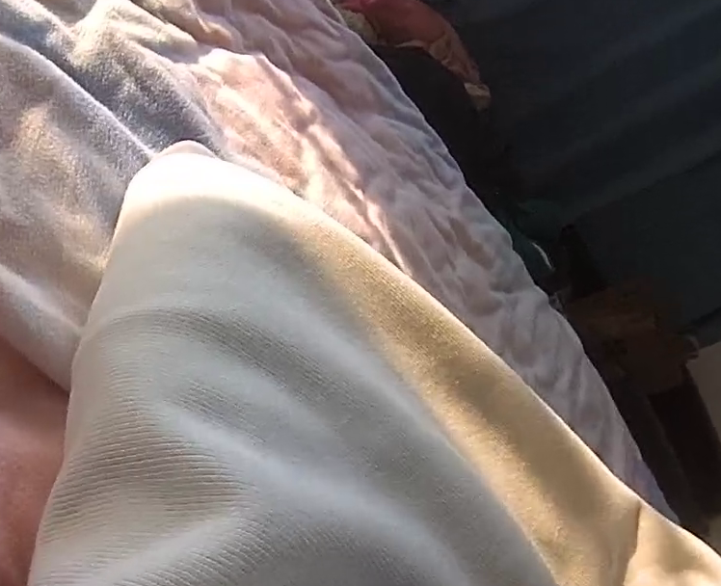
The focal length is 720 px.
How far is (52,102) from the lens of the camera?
0.775 ft

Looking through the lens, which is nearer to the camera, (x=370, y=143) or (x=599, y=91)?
(x=370, y=143)

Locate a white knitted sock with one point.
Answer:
(255, 442)

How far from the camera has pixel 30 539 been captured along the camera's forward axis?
0.144 metres

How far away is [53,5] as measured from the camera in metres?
0.279

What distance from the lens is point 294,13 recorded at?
54.7cm

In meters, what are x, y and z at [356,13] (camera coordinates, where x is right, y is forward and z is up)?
(0.008, 1.365, 0.562)

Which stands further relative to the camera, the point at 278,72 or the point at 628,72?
the point at 628,72

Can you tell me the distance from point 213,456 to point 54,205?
0.411ft

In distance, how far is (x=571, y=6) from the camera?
5.154 feet

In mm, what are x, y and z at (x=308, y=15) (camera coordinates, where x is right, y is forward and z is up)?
(-35, 575, 235)

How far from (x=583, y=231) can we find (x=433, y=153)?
1345mm

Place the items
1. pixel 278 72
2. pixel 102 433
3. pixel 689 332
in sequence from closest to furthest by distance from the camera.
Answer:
pixel 102 433, pixel 278 72, pixel 689 332

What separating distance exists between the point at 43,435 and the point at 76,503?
0.175 ft

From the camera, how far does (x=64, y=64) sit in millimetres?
264

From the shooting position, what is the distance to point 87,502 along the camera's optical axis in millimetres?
119

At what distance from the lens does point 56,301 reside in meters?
0.188

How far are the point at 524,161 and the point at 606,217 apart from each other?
0.296m
